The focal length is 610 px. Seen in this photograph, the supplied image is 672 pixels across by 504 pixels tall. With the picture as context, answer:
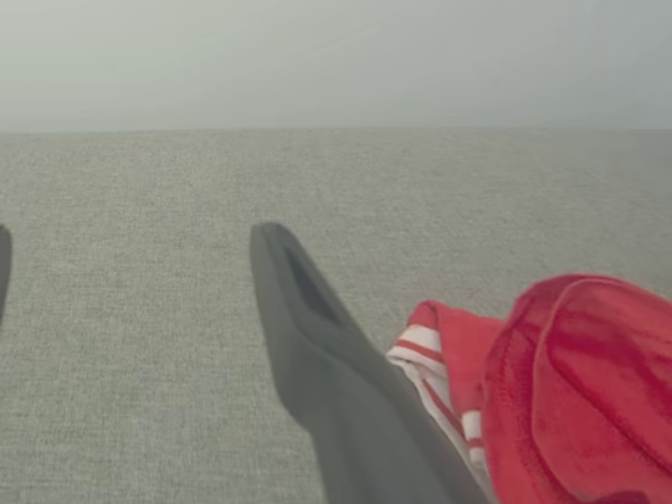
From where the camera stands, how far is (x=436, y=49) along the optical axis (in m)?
0.662

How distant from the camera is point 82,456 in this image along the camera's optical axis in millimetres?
213

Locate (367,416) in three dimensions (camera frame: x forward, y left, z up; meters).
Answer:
(0.074, -0.003, -0.019)

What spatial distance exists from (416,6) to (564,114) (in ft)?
0.696

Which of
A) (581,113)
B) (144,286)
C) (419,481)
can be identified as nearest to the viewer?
(419,481)

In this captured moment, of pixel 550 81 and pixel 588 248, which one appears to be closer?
pixel 588 248

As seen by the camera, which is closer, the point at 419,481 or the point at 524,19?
the point at 419,481

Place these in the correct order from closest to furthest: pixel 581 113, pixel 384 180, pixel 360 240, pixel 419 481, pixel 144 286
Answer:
pixel 419 481 < pixel 144 286 < pixel 360 240 < pixel 384 180 < pixel 581 113

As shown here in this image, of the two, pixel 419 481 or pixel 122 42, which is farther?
pixel 122 42

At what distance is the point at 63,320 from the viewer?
0.860 feet

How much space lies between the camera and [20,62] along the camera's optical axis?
584 mm

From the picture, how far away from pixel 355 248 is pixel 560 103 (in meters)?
0.478

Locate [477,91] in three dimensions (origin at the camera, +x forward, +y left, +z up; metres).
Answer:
(0.700, -0.147, 0.173)

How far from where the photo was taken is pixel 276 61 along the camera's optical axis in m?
0.638

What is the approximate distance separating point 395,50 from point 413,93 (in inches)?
2.13

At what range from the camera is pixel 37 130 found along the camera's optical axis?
63.3 centimetres

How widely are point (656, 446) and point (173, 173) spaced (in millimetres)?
283

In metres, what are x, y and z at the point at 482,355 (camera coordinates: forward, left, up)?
(0.245, -0.050, -0.036)

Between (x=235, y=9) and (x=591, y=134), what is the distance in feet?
1.089

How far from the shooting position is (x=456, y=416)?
0.241 metres

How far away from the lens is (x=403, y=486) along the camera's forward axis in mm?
68

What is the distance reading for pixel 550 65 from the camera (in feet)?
2.286

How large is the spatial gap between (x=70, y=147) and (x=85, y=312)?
7.84 inches
